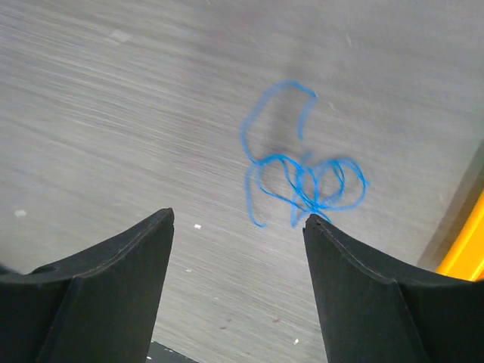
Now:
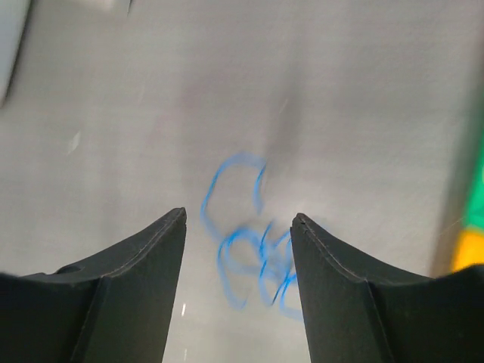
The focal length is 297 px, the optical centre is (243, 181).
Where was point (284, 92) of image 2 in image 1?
[347, 25]
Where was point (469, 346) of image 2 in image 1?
on the gripper
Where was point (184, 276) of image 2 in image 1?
[210, 192]
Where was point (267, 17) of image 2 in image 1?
out of view
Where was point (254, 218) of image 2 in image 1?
[291, 143]
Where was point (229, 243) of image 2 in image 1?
[262, 165]
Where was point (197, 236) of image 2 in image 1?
[231, 154]
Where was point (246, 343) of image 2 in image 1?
[259, 262]
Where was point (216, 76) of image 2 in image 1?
out of view
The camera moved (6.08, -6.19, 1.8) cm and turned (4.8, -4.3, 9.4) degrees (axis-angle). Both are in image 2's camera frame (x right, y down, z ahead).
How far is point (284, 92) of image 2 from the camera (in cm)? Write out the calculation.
Same point in image 1: (347, 25)
Lens distortion: small
Without the rotation = (347, 25) rotated by (-4.8, 4.3, -9.4) degrees = (343, 36)
Disparity in x = 343 - 284 = 59 px
Pixels from centre = 343 - 243 = 100 px
Depth = (focal length * move right - pixels from centre * move ahead) / disparity = (297 * 6.08 - 100 * 1.8) / 59 = (1805.76 - 180) / 59 = 1625.76 / 59 = 27.6 cm
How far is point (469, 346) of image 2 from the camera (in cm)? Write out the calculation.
Same point in image 1: it moves with the camera, so can't triangulate
Estimated depth ≈ 3.8 cm
